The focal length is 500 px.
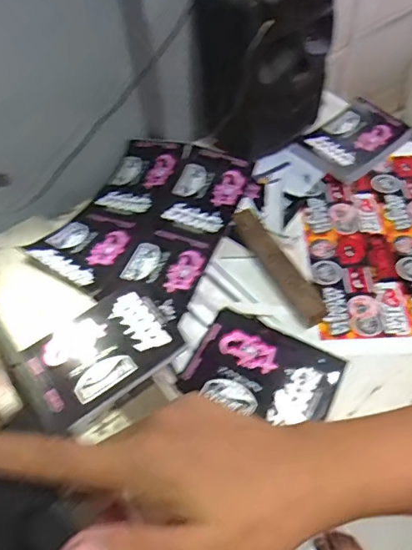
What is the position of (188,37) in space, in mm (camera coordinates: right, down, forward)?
(-32, -437, 911)

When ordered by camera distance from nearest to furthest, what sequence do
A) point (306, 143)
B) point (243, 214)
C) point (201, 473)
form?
point (201, 473) < point (243, 214) < point (306, 143)

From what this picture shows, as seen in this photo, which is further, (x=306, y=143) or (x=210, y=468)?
(x=306, y=143)

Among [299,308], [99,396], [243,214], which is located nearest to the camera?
[99,396]

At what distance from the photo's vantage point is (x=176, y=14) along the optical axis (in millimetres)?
871

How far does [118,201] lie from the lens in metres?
1.005

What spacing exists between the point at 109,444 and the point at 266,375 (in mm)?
535

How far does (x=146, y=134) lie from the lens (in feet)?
3.618

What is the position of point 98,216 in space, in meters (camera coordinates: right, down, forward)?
(-0.208, -0.114, 0.982)

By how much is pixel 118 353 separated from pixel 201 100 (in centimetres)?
54.5

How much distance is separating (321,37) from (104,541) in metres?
0.935

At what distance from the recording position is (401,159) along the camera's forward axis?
3.427ft

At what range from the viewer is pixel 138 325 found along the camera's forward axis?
0.771 meters

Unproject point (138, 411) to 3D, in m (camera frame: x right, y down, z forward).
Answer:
(-0.092, 0.187, 0.705)

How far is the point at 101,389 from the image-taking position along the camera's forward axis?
71.7cm

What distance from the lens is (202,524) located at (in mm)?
222

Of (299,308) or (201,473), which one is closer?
(201,473)

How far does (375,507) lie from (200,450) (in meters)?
0.095

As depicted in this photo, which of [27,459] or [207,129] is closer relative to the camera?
[27,459]

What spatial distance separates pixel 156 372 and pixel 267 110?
52.4cm

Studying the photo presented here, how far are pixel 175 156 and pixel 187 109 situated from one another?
0.098m

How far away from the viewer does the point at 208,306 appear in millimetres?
836

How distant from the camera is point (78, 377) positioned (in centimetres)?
73.2
